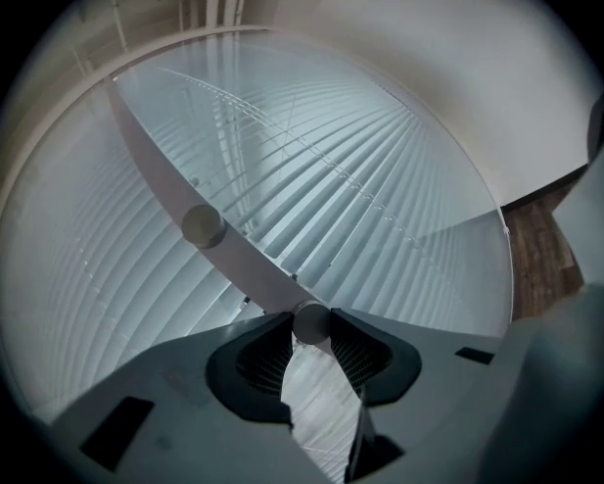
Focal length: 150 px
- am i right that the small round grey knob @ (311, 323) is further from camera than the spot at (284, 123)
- no
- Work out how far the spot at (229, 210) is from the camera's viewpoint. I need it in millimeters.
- approximately 135 millimeters
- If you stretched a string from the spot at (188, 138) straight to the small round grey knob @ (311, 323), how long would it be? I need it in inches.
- approximately 9.7 inches
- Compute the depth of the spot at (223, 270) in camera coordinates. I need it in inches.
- approximately 4.0 inches
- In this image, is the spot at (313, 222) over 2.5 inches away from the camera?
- yes
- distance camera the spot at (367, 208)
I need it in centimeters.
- approximately 17.4 centimeters
